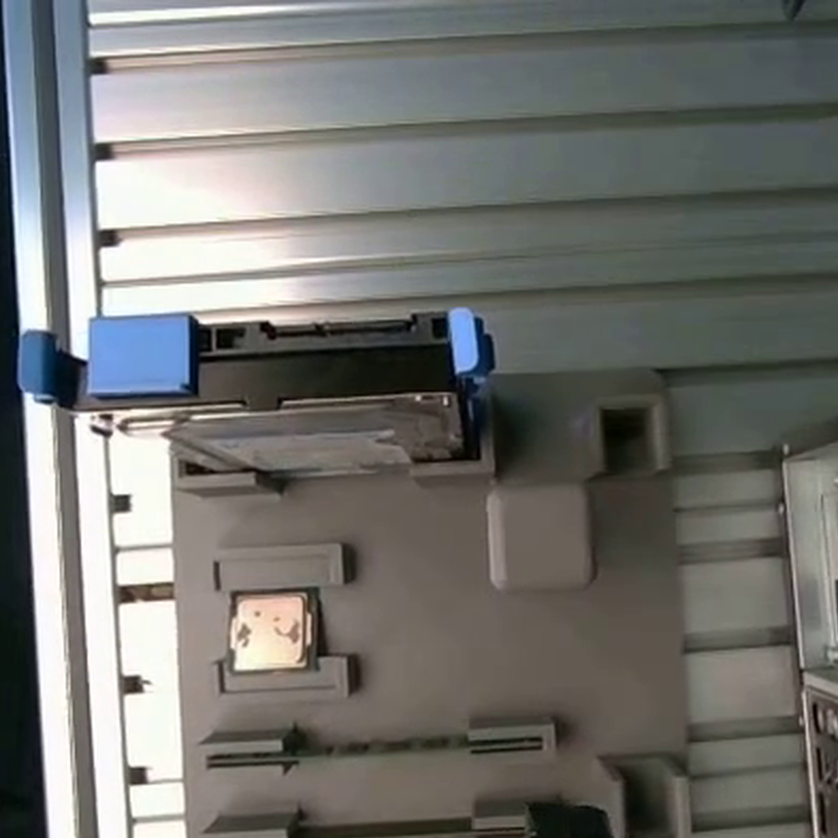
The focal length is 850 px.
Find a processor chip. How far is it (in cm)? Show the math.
Location: (271, 623)
Edge pixels: (231, 631), (314, 631)
Apparent span = 314 - 231 = 83 px
Actual span ≈ 3.5 cm
Depth = focal length · actual span / apparent span = 850 · 3.5 / 83 = 35.8 cm
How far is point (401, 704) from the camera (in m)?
0.364
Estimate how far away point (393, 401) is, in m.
0.225
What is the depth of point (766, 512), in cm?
37.8
